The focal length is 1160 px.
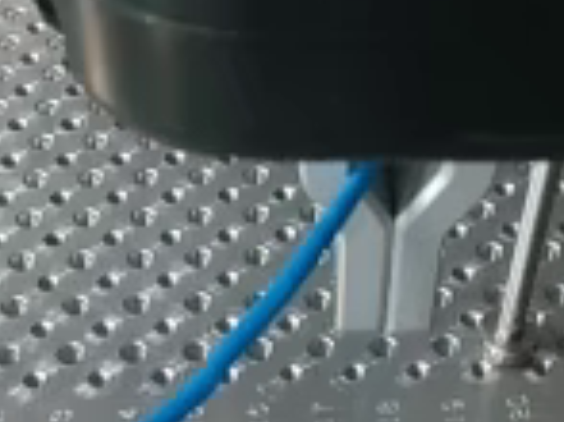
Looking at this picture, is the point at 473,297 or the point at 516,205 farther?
the point at 516,205

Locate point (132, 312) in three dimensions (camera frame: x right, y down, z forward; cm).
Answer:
(-5.0, 3.4, 38.5)

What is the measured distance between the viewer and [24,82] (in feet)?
1.518

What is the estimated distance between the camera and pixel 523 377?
36.2cm

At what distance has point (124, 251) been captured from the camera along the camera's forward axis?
39.9 cm

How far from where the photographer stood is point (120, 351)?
371mm

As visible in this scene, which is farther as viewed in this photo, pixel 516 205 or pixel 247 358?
pixel 516 205

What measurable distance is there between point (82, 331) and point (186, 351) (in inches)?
1.35

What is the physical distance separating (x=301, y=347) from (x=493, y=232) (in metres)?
0.084

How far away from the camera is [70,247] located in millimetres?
401

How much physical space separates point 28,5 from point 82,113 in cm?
7.6

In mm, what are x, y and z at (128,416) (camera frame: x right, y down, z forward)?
(-47, 62, 352)

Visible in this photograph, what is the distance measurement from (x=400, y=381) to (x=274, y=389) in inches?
1.56

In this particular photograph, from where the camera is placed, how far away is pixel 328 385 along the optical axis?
14.20 inches

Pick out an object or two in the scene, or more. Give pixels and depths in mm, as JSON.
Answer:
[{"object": "thin post", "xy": [519, 262], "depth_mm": 340}]

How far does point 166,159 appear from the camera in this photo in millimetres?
434

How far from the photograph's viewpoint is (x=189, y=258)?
1.311ft

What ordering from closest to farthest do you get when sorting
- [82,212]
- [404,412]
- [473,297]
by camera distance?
[404,412] < [473,297] < [82,212]
